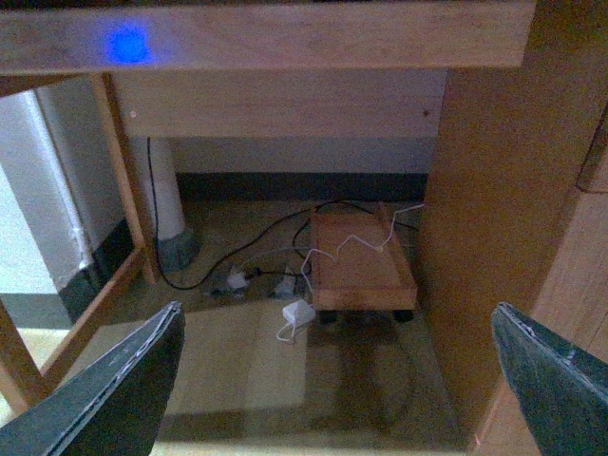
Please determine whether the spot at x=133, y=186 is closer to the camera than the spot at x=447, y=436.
no

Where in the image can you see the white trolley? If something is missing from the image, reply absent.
absent

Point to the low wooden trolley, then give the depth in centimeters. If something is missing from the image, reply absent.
x=361, y=261, 102.6 centimetres

